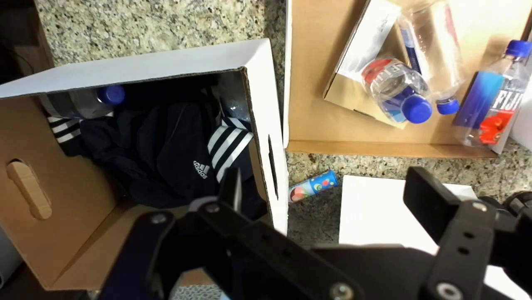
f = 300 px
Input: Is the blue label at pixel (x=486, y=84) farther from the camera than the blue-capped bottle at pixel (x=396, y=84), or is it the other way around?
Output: The blue label.
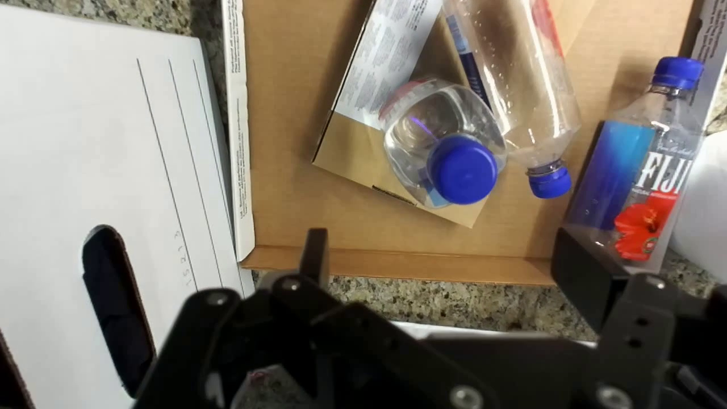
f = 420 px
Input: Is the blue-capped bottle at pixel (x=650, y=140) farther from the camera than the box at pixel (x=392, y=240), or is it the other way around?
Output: The box.
